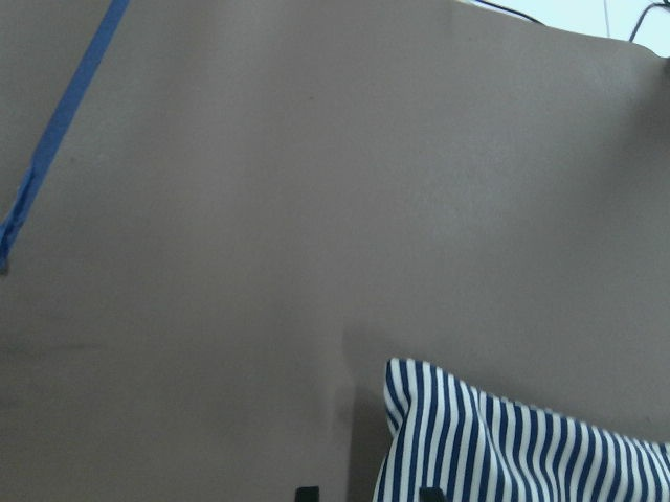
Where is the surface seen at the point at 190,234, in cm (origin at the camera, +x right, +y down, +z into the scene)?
(-7.1, -0.9, 23.7)

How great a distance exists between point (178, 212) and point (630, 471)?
0.794ft

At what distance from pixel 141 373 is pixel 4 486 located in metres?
0.062

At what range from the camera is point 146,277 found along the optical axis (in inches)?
8.88

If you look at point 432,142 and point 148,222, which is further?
point 432,142

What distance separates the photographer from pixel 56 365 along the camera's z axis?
0.204 m

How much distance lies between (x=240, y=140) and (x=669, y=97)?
0.974 feet

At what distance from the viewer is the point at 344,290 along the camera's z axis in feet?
0.787

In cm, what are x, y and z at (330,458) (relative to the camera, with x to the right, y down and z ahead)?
(-0.2, 8.8, 20.8)

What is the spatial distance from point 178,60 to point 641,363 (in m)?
0.301

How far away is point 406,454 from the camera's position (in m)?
0.203

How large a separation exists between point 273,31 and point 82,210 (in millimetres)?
157

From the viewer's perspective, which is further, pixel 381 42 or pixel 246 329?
pixel 381 42

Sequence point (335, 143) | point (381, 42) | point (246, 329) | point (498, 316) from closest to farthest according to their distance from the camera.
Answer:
point (246, 329)
point (498, 316)
point (335, 143)
point (381, 42)

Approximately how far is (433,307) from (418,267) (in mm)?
23

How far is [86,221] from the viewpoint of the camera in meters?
0.231

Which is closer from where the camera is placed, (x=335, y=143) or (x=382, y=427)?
(x=382, y=427)

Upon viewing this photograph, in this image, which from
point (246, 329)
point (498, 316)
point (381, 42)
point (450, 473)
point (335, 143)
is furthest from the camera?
point (381, 42)

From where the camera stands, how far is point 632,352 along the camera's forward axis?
0.253 metres

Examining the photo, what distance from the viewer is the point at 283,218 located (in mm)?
250

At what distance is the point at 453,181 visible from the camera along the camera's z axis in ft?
0.910

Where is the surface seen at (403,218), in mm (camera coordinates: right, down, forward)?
(37, -19, 262)

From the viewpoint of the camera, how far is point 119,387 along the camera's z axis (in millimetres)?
205
